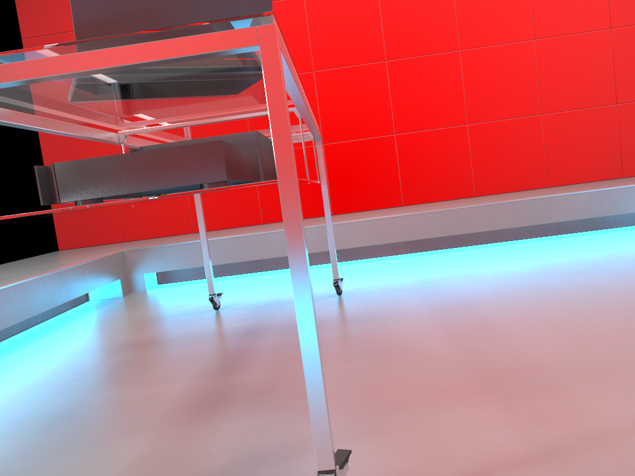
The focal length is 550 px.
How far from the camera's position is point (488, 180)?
3.80m

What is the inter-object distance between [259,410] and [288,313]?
2.96ft

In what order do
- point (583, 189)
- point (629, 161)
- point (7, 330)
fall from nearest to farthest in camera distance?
point (7, 330) < point (583, 189) < point (629, 161)

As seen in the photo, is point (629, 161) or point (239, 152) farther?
point (629, 161)

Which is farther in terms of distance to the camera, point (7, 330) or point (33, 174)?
point (33, 174)

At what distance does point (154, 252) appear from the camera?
3133 mm

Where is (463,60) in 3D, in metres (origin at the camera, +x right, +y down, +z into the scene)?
(0.99, -1.20, 3.73)

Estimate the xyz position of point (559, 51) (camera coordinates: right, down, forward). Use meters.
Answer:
(1.62, -1.25, 3.70)

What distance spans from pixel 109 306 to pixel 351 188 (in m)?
1.80

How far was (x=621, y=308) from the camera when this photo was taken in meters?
1.59

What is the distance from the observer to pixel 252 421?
114cm

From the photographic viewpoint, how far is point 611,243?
2.71 meters

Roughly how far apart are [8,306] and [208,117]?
118cm

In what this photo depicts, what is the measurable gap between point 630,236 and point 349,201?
1.74 metres

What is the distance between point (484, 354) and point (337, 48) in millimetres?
2886

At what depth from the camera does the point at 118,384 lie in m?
1.50

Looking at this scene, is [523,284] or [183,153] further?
[523,284]

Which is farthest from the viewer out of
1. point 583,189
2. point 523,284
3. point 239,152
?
point 583,189

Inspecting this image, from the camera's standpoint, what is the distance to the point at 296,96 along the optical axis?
1.12 metres

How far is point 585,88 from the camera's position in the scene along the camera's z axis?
12.2ft

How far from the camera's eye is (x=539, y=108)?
12.3 ft

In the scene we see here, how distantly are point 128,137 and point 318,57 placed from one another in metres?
2.46

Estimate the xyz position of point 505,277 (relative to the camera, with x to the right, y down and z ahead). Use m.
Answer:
(0.76, 0.16, 2.22)
